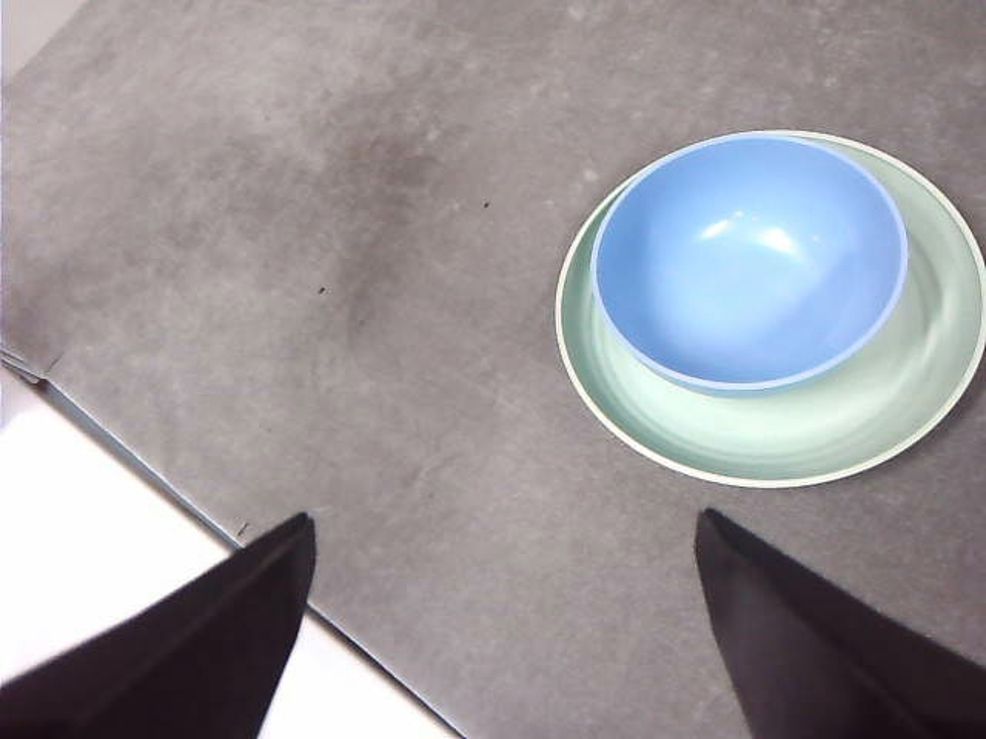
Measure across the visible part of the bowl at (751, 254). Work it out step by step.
Actual size: about 13.3 cm
Edge pixels: (613, 329), (886, 193)
Size in pixels = sqrt((886 - 613)^2 + (329 - 193)^2) = 305 px
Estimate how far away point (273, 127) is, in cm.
53.9
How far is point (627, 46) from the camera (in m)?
0.470
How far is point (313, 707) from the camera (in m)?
0.345
